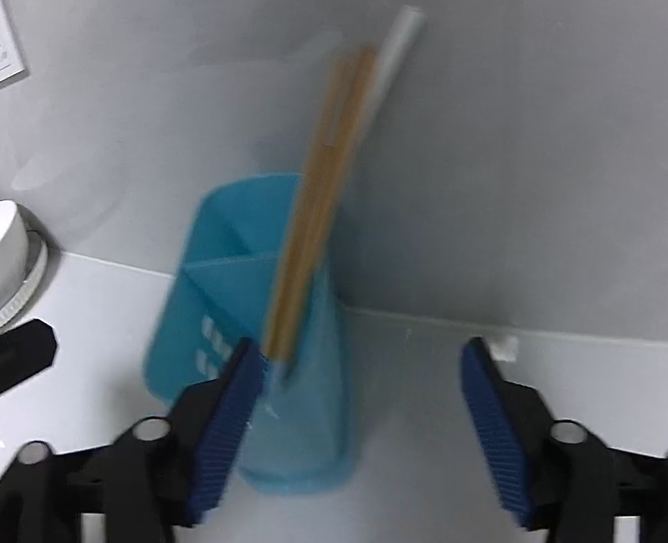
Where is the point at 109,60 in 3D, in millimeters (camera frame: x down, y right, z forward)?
(-143, -161, 243)

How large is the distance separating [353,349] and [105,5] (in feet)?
1.007

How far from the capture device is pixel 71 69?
0.847 ft

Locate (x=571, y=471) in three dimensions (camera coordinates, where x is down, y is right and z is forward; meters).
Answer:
(0.039, 0.043, 0.065)

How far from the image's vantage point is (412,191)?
24.4 centimetres

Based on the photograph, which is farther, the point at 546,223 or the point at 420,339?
the point at 420,339

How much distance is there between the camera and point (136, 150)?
11.72 inches

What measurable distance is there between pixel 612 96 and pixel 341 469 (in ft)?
0.855

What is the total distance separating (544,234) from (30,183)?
51.2cm

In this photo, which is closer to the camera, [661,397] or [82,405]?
[661,397]

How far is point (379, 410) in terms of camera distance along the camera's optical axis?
28.4 cm

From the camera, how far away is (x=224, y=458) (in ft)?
0.284

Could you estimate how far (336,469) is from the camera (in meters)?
0.245

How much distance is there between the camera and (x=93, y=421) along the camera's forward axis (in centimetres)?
30.5

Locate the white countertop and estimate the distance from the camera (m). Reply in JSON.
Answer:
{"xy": [667, 367], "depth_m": 0.248}

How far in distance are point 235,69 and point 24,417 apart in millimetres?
363

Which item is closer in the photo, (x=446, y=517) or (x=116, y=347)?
(x=446, y=517)

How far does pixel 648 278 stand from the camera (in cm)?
22.6

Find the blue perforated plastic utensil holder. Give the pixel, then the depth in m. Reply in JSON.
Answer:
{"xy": [216, 304], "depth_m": 0.246}
